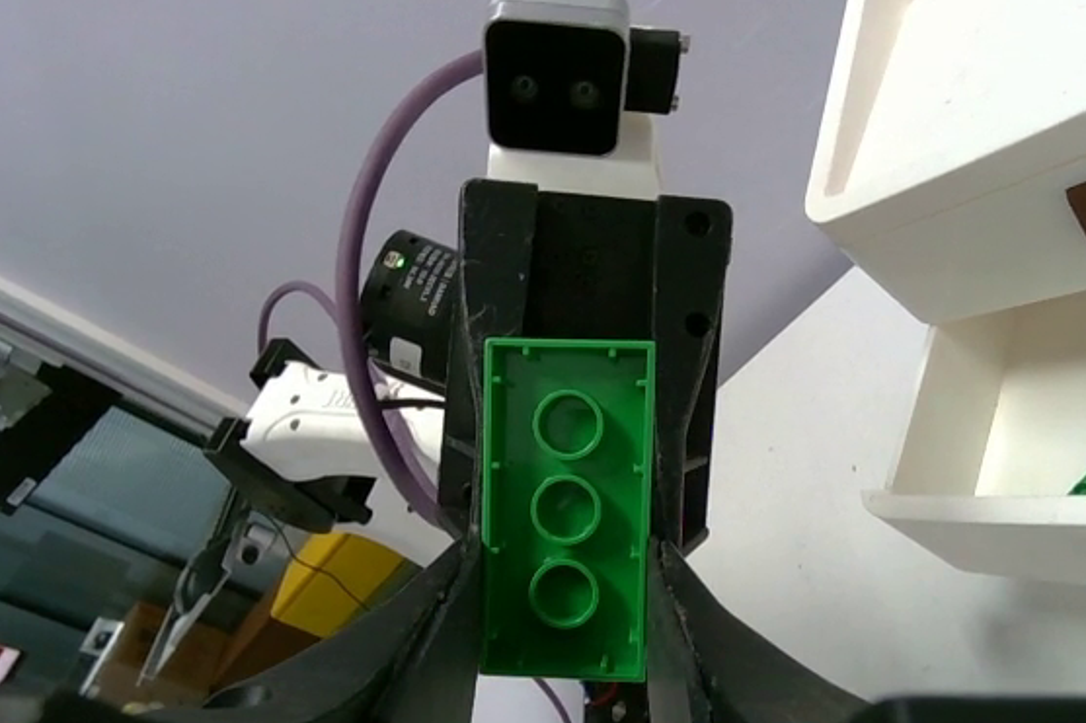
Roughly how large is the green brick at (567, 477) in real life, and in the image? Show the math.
Actual size ≈ 6.2 cm
Edges: (562, 676), (571, 341)
Size in the image = √((571 - 562)² + (676 - 341)²) = 335 px
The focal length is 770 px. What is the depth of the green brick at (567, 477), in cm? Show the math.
Distance from the camera = focal length × actual size / size in the image = 770 × 6.2 / 335 = 14.3 cm
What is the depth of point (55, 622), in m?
3.636
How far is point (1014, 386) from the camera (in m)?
0.452
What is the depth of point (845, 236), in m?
0.398
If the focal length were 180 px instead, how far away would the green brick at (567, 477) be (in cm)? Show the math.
Distance from the camera = focal length × actual size / size in the image = 180 × 6.2 / 335 = 3.3 cm
